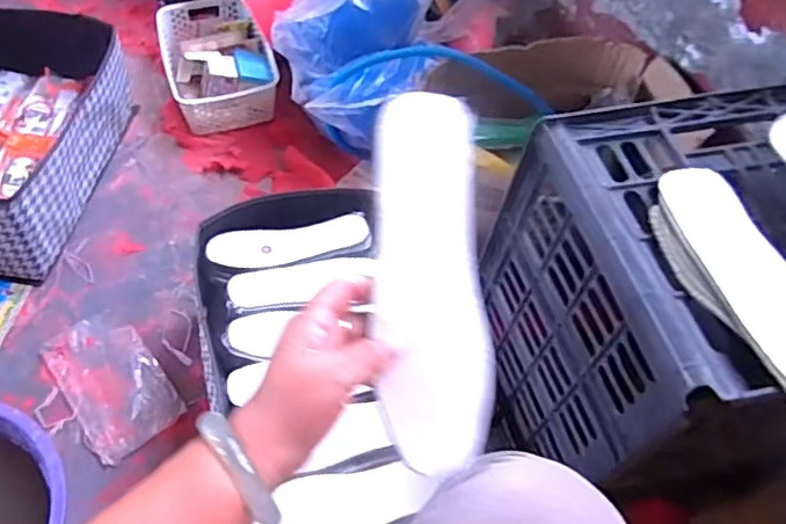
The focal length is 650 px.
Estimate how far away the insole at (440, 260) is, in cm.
40.2
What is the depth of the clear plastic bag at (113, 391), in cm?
92.1
